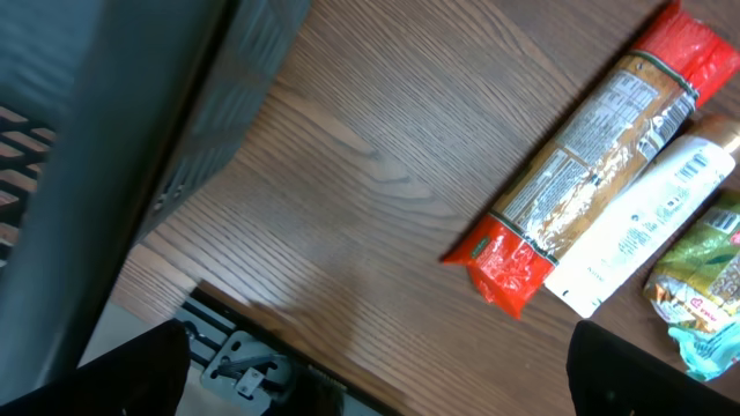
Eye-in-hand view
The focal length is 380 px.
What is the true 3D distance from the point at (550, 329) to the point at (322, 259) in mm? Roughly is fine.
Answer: The segment joining the point at (550, 329) and the point at (322, 259) has a length of 252 millimeters.
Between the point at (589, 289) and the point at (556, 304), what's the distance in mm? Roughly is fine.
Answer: Between the point at (589, 289) and the point at (556, 304), the distance is 38 millimeters.
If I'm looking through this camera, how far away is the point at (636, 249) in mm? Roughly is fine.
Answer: The distance from the camera to the point at (636, 249) is 347 millimeters.
